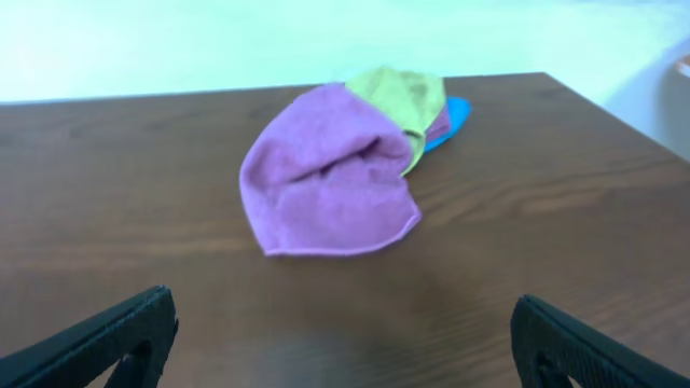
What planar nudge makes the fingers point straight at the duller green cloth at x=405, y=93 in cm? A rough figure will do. 7cm to the right, 1cm up
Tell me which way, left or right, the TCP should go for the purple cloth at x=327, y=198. left
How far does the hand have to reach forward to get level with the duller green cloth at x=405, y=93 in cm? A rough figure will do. 36cm
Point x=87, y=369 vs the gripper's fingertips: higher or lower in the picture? lower
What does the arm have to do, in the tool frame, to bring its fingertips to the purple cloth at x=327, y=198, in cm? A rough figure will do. 2cm to the left, 7cm down, 22cm forward
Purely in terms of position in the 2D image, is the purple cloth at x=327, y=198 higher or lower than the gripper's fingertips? higher
